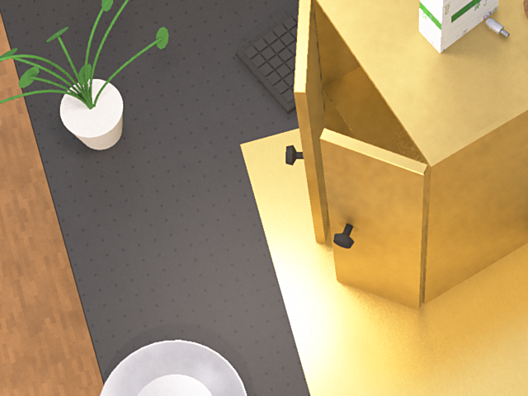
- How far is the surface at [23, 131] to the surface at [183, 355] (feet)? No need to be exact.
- 4 ft
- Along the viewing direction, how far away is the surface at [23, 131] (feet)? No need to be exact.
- 11 ft
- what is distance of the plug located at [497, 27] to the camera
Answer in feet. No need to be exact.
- 6 ft
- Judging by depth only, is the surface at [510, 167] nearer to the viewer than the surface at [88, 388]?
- Yes
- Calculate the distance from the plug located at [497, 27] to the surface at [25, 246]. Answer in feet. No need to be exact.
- 5 ft
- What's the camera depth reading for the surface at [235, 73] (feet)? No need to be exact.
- 8 ft
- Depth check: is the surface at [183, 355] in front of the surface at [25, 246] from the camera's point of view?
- Yes
